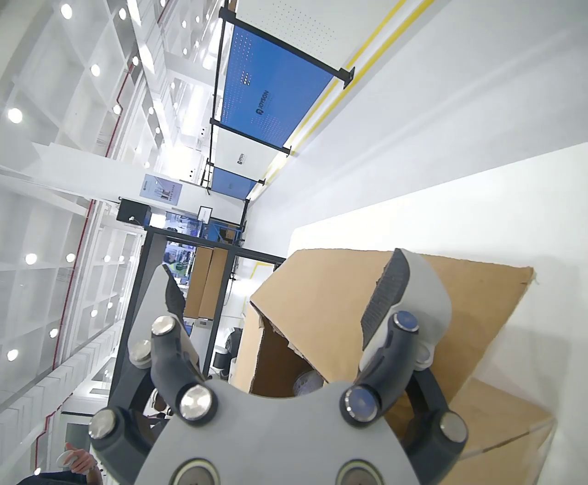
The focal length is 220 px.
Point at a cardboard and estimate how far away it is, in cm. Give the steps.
Location: (203, 256)
Opposite edges: (190, 317), (205, 247)
Size in the image = √((205 - 190)² + (317 - 247)²) = 72 px
Actual size ≈ 27.9 cm
Distance from the camera = focal length × actual size / size in the image = 220 × 27.9 / 72 = 85.2 cm
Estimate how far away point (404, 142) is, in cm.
116.7
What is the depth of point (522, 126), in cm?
65.8
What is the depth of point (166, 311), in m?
0.088
